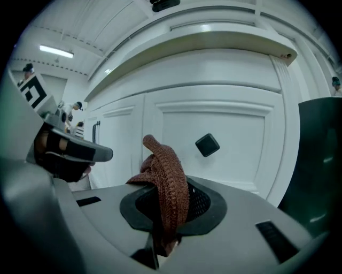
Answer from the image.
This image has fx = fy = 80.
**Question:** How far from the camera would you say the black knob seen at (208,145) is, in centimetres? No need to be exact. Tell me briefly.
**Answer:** The depth of the black knob seen at (208,145) is 11 centimetres.

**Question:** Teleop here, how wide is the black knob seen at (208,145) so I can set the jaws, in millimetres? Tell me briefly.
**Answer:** In reality, the black knob seen at (208,145) is 29 millimetres wide.

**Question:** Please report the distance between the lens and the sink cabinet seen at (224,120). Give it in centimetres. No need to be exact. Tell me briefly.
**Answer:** The camera sees the sink cabinet seen at (224,120) at a depth of 12 centimetres.

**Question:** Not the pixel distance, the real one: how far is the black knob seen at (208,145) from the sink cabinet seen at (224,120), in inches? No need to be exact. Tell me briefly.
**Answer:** The black knob seen at (208,145) and the sink cabinet seen at (224,120) are 2 inches apart.

